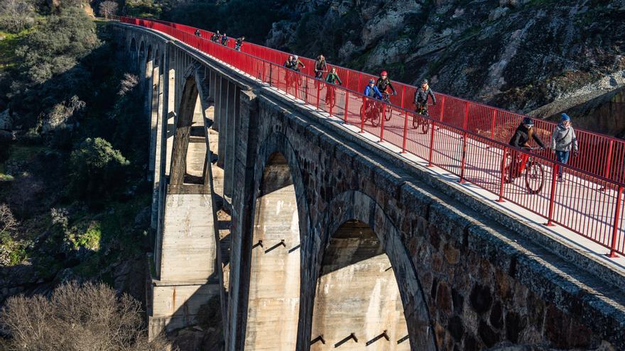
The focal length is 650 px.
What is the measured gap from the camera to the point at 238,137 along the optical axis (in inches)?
782

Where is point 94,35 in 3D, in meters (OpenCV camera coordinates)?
(-23.41, -15.00, 70.12)

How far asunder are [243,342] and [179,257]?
50.3ft

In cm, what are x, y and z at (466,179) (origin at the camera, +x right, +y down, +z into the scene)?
(215, 5, 909)

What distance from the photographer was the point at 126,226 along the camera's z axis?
45469 millimetres

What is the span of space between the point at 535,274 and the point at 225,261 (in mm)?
18758

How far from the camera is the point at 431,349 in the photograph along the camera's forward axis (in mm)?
8008

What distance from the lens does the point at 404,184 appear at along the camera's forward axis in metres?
9.09

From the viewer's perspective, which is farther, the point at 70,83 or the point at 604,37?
the point at 70,83

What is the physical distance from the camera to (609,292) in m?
5.63

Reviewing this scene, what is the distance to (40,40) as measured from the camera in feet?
214

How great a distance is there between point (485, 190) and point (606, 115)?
1225cm

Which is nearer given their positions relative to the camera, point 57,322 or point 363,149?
point 363,149

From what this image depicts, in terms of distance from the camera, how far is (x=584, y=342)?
542cm

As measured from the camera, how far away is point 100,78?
6519 cm

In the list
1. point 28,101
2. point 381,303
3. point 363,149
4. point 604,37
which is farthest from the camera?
point 28,101

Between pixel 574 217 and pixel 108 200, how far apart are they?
45.2m

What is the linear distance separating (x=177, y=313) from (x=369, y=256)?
2175 cm

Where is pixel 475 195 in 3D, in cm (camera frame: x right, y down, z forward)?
(207, 25, 832)

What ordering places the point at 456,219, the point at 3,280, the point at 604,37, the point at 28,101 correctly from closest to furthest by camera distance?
the point at 456,219 → the point at 604,37 → the point at 3,280 → the point at 28,101

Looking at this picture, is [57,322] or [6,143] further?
[6,143]

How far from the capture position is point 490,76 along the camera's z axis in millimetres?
26938

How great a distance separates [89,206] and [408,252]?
141 ft
